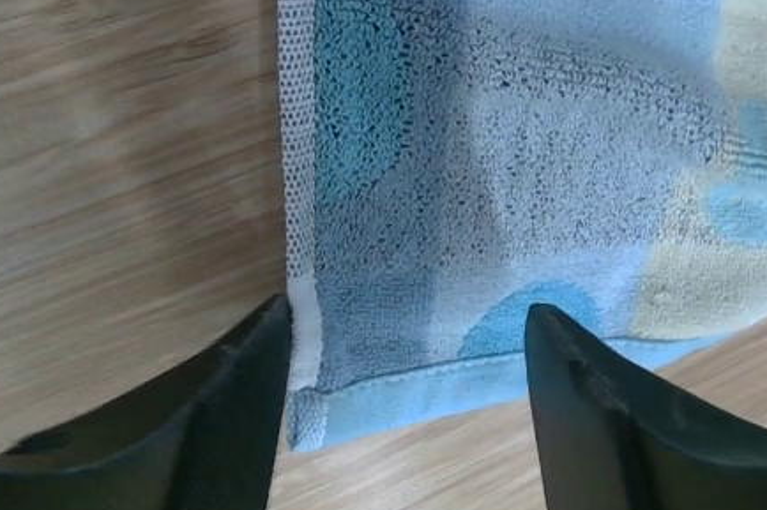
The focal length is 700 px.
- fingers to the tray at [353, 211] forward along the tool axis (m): can't see any tray
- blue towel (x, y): [569, 120]
